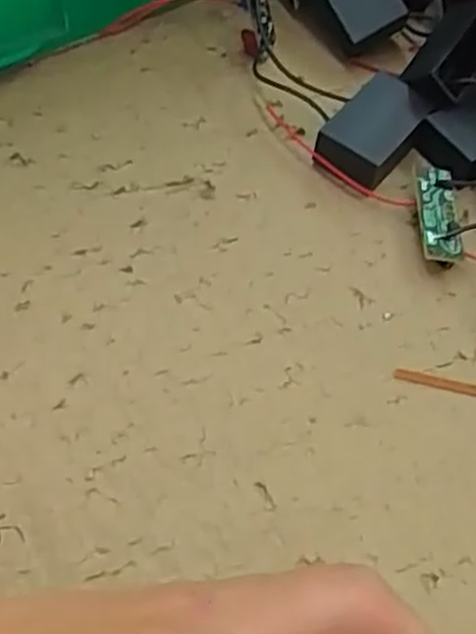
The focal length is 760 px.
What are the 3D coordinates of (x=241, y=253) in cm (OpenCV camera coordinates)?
(0.1, -2.4, 28.4)

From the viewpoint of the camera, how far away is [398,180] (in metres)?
0.309

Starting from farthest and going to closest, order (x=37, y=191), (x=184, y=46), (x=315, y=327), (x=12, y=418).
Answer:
(x=184, y=46)
(x=37, y=191)
(x=315, y=327)
(x=12, y=418)

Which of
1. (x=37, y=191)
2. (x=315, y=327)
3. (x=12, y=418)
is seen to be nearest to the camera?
(x=12, y=418)

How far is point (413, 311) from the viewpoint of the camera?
0.895 feet

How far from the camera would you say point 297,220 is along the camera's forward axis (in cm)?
29.3

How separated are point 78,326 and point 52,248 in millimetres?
35

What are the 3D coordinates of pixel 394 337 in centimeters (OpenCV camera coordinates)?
(5.6, 0.7, 26.7)

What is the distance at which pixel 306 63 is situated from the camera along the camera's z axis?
35.5 centimetres

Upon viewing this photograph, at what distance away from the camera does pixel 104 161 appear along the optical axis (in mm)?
304

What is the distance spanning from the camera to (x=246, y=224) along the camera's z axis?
292 millimetres

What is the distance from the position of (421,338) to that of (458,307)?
0.021 meters

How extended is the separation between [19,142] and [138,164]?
4.9 cm

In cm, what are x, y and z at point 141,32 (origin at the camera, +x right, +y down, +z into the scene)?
(-4.4, -12.9, 35.0)

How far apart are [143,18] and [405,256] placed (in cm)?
16.8

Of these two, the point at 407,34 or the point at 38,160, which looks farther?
the point at 407,34

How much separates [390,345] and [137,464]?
0.096 meters

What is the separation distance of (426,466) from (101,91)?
8.08 inches

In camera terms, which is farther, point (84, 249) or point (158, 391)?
point (84, 249)

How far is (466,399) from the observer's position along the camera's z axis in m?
0.253

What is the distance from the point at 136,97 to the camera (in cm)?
32.7

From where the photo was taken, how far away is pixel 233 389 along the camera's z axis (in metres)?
0.251
